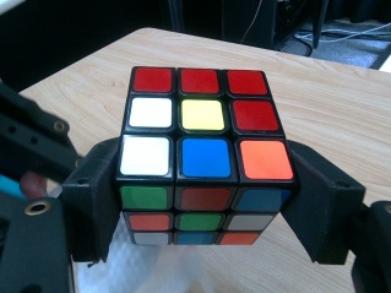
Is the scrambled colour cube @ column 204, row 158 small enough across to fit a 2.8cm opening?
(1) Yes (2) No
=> 2
